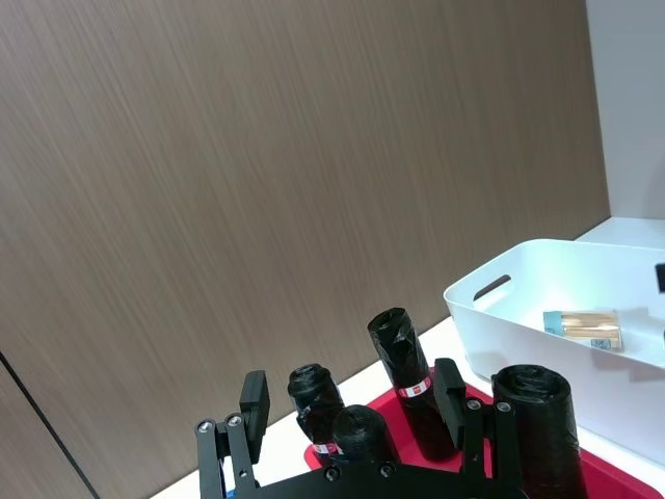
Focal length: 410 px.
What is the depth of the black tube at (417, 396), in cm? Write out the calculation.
Real size ≈ 16.0 cm
Opposite edges: (384, 312), (443, 459)
Size in the image = √((443 − 384)² + (459 − 312)²) = 158 px
Depth = focal length × real size ÷ size in the image = 410 × 16.0 ÷ 158 = 41.5 cm
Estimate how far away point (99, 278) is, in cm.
45.3
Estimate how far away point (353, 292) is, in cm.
60.0
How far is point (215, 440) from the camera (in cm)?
15.0
